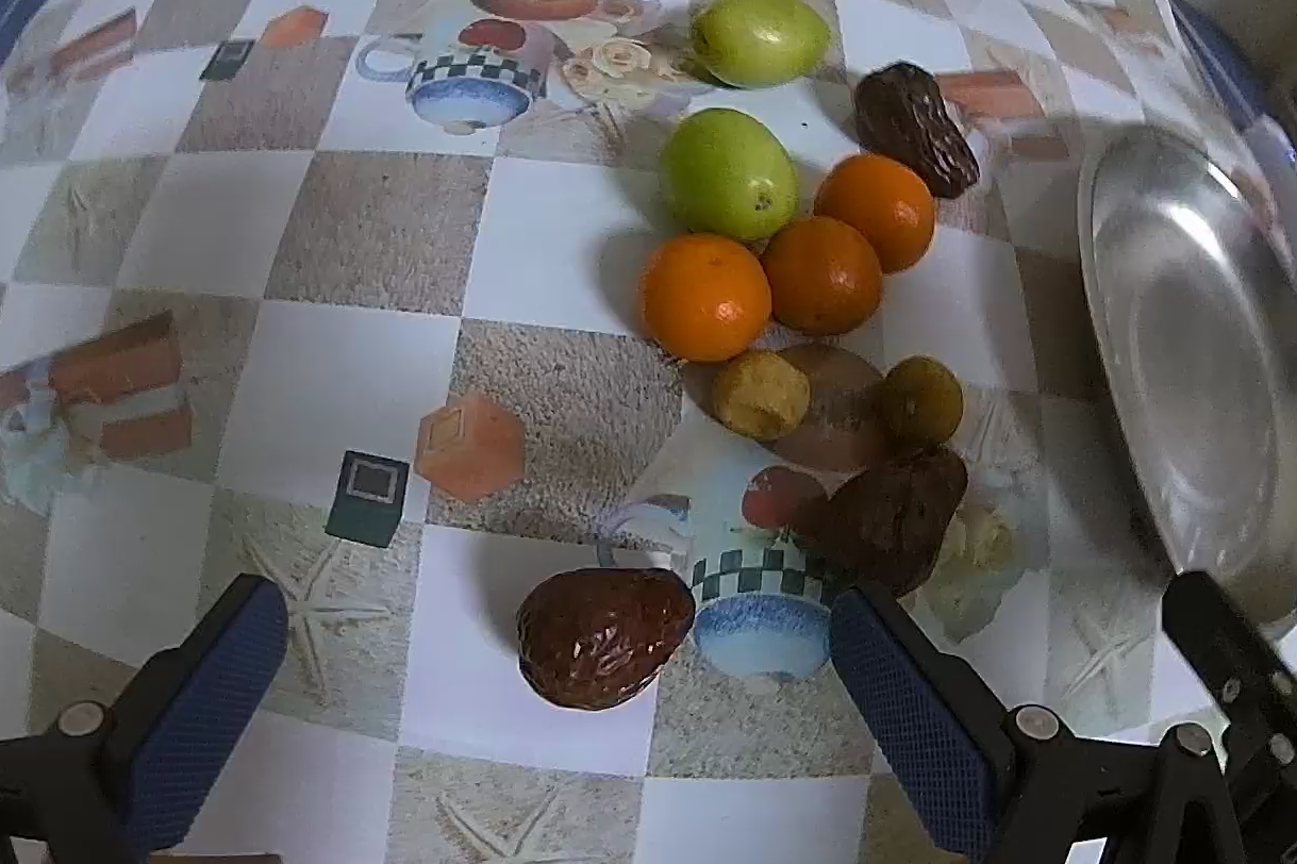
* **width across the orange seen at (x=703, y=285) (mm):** 35
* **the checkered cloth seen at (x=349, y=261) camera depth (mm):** 197
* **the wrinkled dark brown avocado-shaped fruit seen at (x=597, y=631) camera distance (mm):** 132
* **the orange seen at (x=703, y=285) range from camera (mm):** 162
